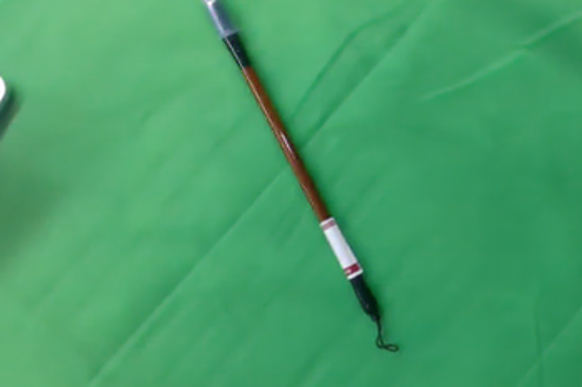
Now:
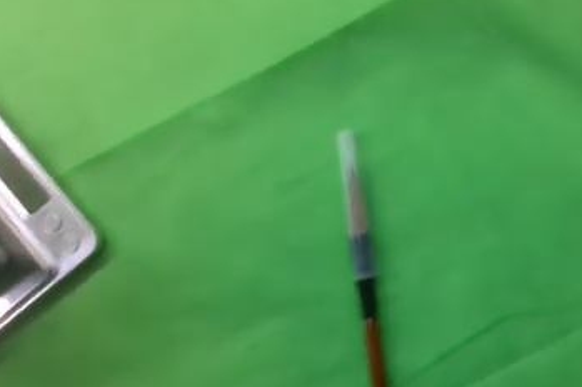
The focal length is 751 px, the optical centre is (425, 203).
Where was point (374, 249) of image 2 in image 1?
[230, 12]
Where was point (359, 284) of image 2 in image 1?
[226, 39]
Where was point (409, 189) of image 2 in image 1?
out of view
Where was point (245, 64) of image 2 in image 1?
out of view
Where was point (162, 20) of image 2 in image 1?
out of view
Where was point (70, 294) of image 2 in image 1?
out of view
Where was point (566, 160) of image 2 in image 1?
out of view
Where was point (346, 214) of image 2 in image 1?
out of view
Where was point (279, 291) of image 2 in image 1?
[168, 75]
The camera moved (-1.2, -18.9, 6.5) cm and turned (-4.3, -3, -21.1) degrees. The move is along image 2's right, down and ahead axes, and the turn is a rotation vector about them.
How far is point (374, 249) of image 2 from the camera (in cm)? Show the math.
In image 1: (230, 12)
Lens distortion: small
Corrected for the turn = (230, 12) rotated by (4.3, 3, 21.1) degrees = (359, -98)
Shift in y = -98 - 249 = -347 px
Pixels from centre = -98 - 203 = -301 px
Depth = (focal length * move down - pixels from centre * move ahead) / shift = (751 * (-18.9) - (-301) * 6.5) / (-347) = (-14193.9 - (-1956.5)) / (-347) = -12237.4 / (-347) = 35.3 cm
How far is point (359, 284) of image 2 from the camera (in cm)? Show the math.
In image 1: (226, 39)
Lens distortion: small
Corrected for the turn = (226, 39) rotated by (4.3, 3, 21.1) degrees = (346, -73)
Shift in y = -73 - 284 = -357 px
Pixels from centre = -73 - 203 = -276 px
Depth = (focal length * move down - pixels from centre * move ahead) / shift = (751 * (-18.9) - (-276) * 6.5) / (-357) = (-14193.9 - (-1794)) / (-357) = -12399.9 / (-357) = 34.7 cm
